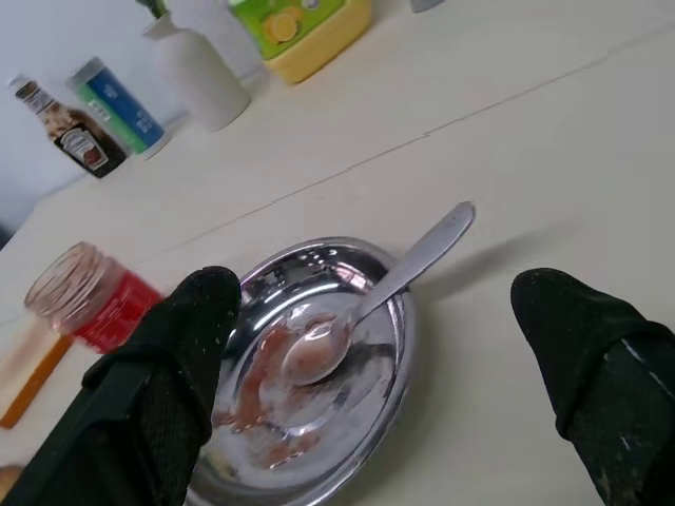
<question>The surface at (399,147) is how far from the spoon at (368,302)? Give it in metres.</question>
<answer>0.153</answer>
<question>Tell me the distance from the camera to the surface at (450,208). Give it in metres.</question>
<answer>0.235</answer>
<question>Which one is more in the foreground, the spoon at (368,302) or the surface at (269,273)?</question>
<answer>spoon at (368,302)</answer>
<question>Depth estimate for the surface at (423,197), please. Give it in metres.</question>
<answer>0.255</answer>
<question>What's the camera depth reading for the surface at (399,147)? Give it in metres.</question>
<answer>0.305</answer>
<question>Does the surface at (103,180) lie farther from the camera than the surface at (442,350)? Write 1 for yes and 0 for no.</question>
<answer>1</answer>
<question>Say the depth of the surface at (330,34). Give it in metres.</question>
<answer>0.478</answer>
